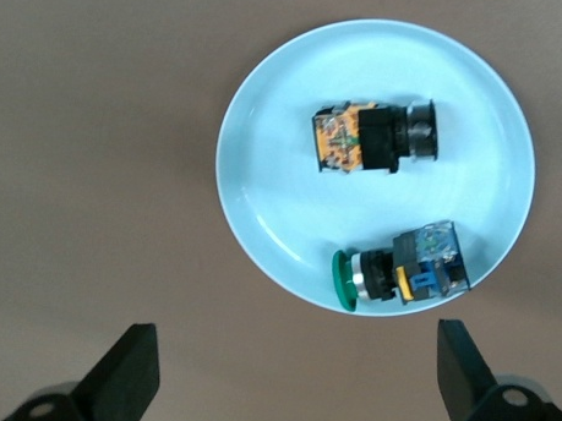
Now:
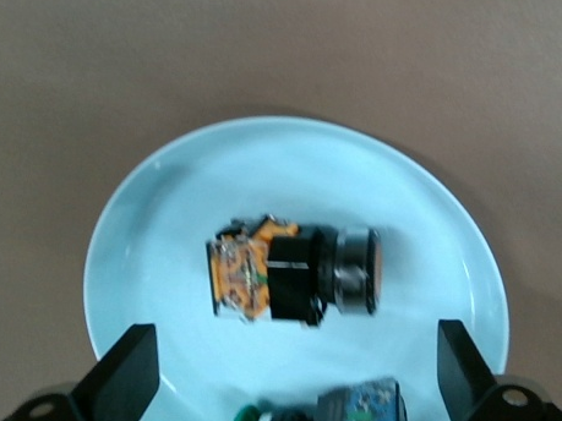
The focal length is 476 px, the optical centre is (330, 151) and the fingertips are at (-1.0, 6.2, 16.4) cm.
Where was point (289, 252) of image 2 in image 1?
[372, 118]
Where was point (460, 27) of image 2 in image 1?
out of view
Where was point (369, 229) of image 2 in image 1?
[429, 100]
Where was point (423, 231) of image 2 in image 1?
[467, 103]
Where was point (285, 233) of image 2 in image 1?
[367, 107]
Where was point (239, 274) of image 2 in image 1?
[337, 139]
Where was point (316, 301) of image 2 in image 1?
[393, 155]
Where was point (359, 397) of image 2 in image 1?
[424, 233]
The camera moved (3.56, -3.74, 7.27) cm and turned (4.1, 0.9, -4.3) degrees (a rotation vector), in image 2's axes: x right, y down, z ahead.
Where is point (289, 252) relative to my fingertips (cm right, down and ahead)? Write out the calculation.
Same point in image 1: (372, 118)
Lens distortion: small
Without the rotation = (372, 118) rotated by (-4.1, -0.9, 4.3) degrees = (365, 155)
Disparity in y = 155 − 252 = -97 px
Pixels from centre = 155 − 151 = 4 px
Depth = (focal length × move down − pixels from centre × move ahead) ÷ disparity = (476 × (-3.74) − 4 × 7.27) ÷ (-97) = (-1780.24 − 29.08) ÷ (-97) = -1809.32 ÷ (-97) = 18.7 cm
Right of the camera = (x − centre x) × depth ÷ focal length = (289 − 330) × 18.7 ÷ 476 = -1.6 cm
Down from the camera = (y − centre y) × depth ÷ focal length = (252 − 151) × 18.7 ÷ 476 = 4.0 cm
From the fingertips = (right, down, depth) − fingertips = (-1.6, 4.0, 18.7) − (-1.0, 6.2, 16.4) = (-0.6, -2.2, 2.3) cm
Between the fingers? no
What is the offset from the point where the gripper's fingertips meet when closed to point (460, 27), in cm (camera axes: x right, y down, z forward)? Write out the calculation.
Same point in image 1: out of view, so can't triangulate
Depth by eye ≈ 18.6 cm
Right of the camera = (x − centre x) × depth ÷ focal length = (460 − 330) × 18.6 ÷ 476 = 5.1 cm
Down from the camera = (y − centre y) × depth ÷ focal length = (27 − 151) × 18.6 ÷ 476 = -4.8 cm
From the fingertips = (right, down, depth) − fingertips = (5.1, -4.8, 18.6) − (-1.0, 6.2, 16.4) = (6.1, -11.0, 2.2) cm
Between the fingers? no
